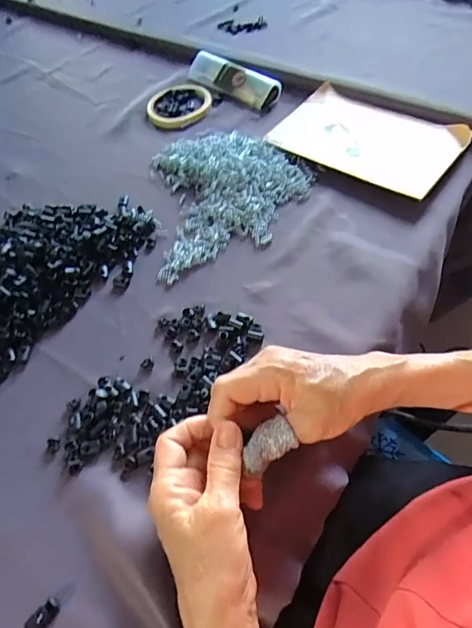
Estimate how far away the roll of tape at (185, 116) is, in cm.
60.9
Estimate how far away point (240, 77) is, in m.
0.612
